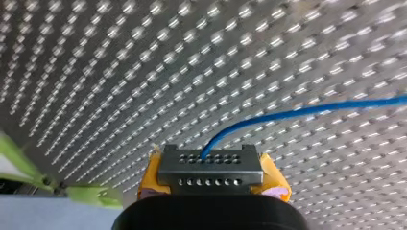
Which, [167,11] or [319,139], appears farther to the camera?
[319,139]

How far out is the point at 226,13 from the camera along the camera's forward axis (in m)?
0.18

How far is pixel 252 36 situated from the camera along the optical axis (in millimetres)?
193

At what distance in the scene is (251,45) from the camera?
198 mm

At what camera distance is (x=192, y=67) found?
22.4 cm

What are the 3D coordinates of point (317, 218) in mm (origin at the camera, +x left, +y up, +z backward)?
(-135, -114, -348)

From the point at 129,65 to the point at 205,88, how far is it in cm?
6.5

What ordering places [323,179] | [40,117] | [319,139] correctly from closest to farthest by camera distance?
[319,139] < [323,179] < [40,117]

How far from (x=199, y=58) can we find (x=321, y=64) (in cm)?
8.6

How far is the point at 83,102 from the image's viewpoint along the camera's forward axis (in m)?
0.29

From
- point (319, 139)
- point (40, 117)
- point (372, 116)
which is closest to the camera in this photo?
point (372, 116)

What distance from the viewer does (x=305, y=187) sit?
309 millimetres

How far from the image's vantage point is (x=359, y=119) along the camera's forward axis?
223 millimetres

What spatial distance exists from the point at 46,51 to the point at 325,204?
31.9cm

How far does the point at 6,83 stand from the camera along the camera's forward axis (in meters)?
0.30

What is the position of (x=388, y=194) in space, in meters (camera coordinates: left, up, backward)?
(-0.178, -0.069, -0.282)

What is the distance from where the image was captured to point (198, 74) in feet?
0.75

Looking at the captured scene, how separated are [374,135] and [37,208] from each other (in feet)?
1.75

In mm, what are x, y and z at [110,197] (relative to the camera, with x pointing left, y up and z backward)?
(149, -118, -455)

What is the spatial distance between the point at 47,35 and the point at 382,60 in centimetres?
24.8

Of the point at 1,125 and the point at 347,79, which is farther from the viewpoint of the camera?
the point at 1,125

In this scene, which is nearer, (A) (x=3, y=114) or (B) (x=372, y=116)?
(B) (x=372, y=116)
